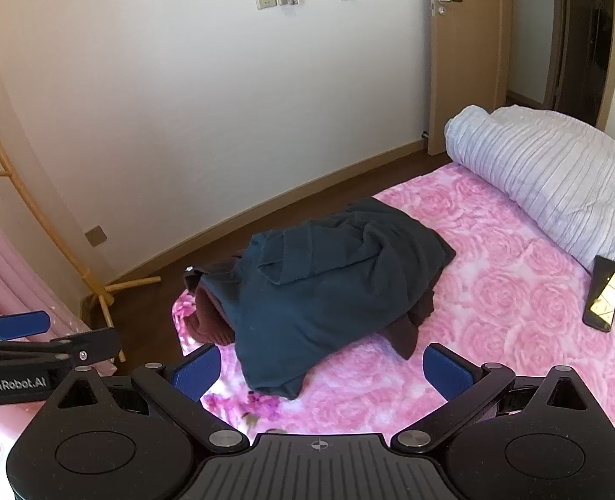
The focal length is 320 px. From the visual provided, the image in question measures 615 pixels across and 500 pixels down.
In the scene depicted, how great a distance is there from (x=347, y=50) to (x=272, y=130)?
557mm

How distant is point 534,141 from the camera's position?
649mm

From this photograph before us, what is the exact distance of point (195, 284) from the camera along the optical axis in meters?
0.59

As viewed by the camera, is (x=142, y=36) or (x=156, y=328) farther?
(x=156, y=328)

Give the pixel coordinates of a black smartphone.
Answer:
(603, 300)

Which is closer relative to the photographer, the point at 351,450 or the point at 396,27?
the point at 351,450

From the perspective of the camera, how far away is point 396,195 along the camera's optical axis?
0.76 m

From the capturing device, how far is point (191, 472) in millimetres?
45

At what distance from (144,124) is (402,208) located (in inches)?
41.25

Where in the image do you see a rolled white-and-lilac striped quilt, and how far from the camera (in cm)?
(578,178), 56.8 cm

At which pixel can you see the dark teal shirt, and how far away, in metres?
[320, 290], 0.483 metres

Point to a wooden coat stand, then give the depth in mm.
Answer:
(41,221), 868 mm

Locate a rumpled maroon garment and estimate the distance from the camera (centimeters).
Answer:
(211, 320), 53.2 centimeters

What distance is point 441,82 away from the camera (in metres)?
1.58

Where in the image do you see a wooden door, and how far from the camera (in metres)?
(466, 58), 1.554 metres

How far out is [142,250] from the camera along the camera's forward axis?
55.63 inches

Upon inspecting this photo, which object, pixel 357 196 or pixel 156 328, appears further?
pixel 357 196

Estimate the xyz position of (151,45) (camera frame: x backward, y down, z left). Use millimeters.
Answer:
(-944, -790, 595)

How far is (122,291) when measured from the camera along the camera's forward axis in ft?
4.70

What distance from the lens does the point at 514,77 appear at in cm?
254.9

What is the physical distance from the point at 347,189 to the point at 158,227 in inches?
39.22

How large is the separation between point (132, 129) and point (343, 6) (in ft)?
3.58

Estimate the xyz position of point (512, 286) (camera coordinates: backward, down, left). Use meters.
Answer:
(-0.540, 0.066, -0.405)
